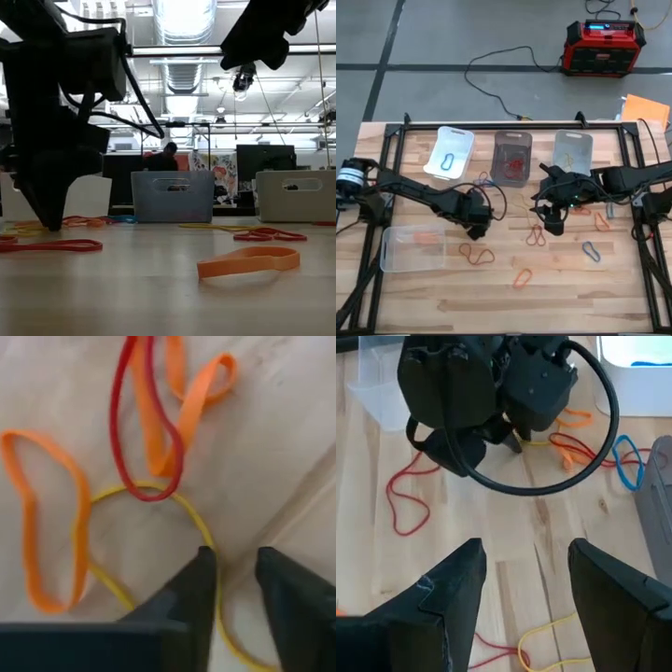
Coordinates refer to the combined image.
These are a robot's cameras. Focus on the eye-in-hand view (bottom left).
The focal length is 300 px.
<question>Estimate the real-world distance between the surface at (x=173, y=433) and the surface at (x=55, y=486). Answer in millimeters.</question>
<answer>54 millimeters</answer>
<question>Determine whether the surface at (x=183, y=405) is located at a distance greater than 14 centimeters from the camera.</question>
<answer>no</answer>
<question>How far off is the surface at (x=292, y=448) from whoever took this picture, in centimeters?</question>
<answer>9.4 centimeters</answer>
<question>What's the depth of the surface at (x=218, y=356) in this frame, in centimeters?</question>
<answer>9.8 centimeters</answer>
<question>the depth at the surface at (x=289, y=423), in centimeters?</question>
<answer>9.4 centimeters</answer>
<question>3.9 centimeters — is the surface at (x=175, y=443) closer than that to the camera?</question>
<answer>no</answer>
